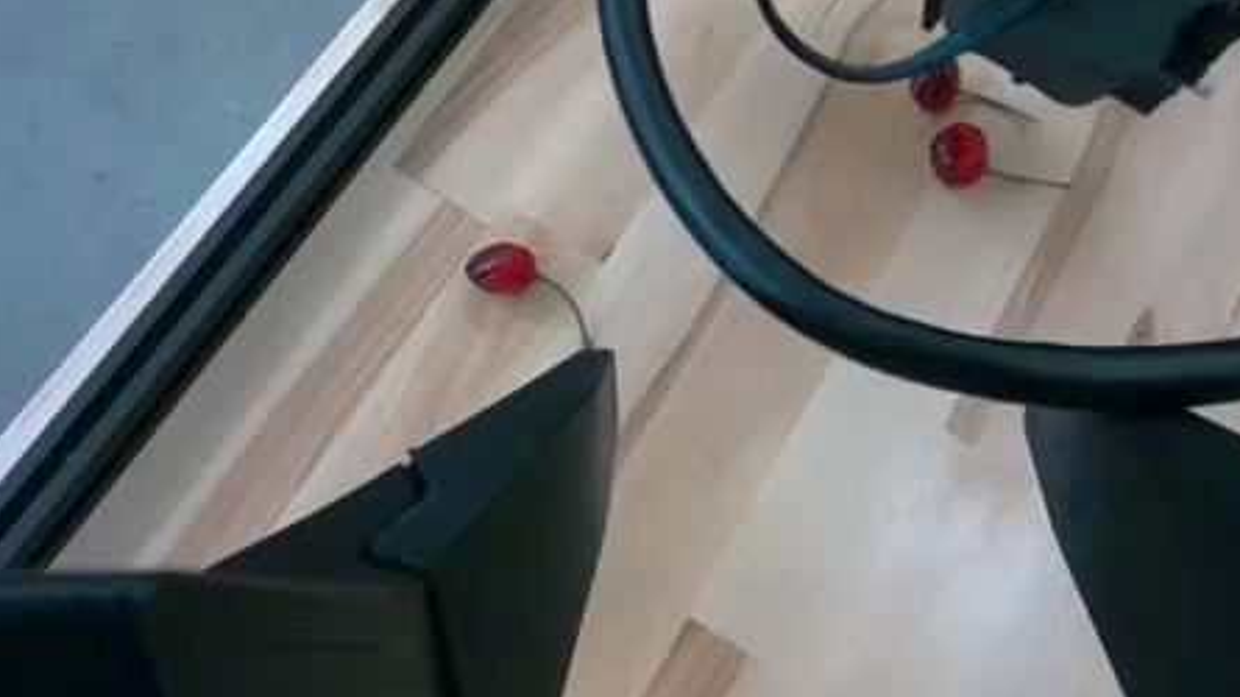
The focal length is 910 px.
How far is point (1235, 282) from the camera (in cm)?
33.3
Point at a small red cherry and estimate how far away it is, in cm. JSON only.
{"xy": [502, 266], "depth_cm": 30.8}
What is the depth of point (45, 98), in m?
1.237
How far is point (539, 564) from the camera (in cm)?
7.7
